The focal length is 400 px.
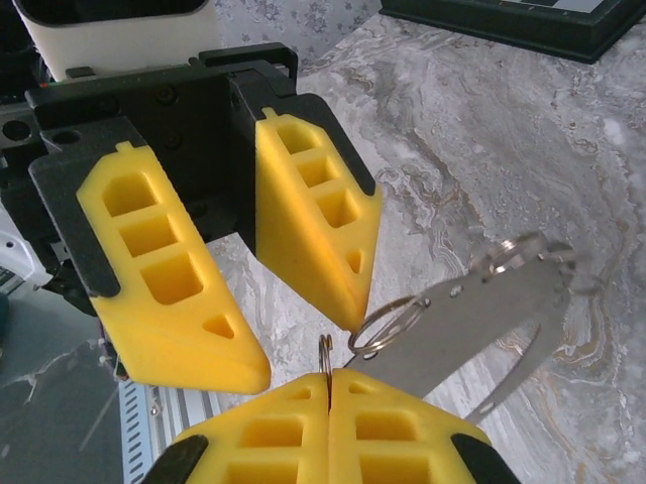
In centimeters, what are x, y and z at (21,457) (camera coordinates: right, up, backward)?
(-38.0, -27.0, -49.2)

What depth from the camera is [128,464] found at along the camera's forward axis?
409mm

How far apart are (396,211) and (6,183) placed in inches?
13.65

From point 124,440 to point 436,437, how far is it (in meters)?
0.473

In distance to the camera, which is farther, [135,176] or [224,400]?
[224,400]

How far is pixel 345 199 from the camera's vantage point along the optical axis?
114 mm

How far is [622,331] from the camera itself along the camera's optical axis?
0.886 feet

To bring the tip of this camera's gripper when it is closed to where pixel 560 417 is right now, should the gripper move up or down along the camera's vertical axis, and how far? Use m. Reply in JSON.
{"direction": "down", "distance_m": 0.082}

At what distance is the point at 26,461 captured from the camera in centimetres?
48.5

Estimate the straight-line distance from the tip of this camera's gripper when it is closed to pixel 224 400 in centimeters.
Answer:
34.1

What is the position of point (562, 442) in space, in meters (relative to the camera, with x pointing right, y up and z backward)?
(0.156, -0.131, -0.255)

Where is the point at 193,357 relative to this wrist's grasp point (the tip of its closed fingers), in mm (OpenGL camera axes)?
(-29, 11, 10)

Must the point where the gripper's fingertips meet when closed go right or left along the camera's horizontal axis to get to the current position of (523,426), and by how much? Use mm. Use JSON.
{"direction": "right", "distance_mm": 136}

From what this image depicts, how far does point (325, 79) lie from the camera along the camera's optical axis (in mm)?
606

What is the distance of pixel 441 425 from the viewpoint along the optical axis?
0.066m

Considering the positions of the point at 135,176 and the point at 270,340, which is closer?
the point at 135,176

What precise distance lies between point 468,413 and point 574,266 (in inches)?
5.45

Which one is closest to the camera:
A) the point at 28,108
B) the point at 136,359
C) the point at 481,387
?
the point at 136,359

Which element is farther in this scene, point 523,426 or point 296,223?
point 523,426

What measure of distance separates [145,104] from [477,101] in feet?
1.349

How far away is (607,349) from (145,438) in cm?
43.4

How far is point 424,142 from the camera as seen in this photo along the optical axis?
1.459ft

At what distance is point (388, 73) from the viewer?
0.541 meters

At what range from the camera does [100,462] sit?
429 mm

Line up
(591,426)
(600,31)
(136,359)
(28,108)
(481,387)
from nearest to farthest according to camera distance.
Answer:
(136,359)
(28,108)
(591,426)
(481,387)
(600,31)

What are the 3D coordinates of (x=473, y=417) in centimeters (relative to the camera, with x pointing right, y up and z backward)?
(10.9, -12.8, -28.5)

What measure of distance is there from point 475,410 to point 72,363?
0.527m
